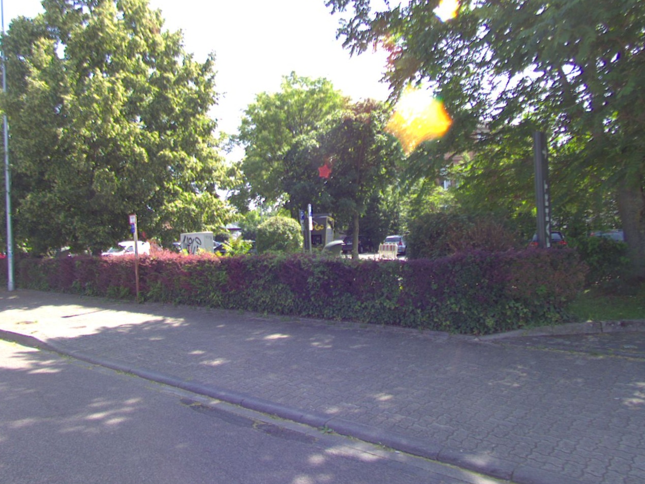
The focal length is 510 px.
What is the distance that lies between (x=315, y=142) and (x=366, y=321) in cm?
1690

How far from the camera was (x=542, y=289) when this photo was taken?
7.07 m

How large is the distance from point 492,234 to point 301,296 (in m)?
3.21

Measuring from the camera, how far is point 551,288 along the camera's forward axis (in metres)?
7.09

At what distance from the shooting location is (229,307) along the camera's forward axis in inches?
389

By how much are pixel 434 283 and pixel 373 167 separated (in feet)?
59.1

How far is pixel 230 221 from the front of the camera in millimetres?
19876

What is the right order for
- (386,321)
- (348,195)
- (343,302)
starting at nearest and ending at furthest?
(386,321) → (343,302) → (348,195)

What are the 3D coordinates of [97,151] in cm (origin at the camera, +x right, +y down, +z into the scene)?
(-678, -264, 1480)

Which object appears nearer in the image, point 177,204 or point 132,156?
point 132,156

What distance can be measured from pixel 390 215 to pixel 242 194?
20.5 m

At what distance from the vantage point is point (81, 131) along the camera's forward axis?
13.2 m

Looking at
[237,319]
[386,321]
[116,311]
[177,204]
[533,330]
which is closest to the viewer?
[533,330]

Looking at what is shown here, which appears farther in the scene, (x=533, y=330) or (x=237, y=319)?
(x=237, y=319)

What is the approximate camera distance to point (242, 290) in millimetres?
9544

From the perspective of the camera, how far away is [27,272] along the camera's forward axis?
15.2m

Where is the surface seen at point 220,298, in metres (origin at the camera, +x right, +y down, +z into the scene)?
(-2.02, 1.09, 9.92)

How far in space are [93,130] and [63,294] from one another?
15.1ft

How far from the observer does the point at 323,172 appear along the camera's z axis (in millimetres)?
24472

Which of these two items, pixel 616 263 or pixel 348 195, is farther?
pixel 348 195

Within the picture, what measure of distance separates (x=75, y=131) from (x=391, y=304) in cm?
1064

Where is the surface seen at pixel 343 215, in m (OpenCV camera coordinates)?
(1.01, -1.29, 25.96)

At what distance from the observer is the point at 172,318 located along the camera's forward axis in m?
9.64
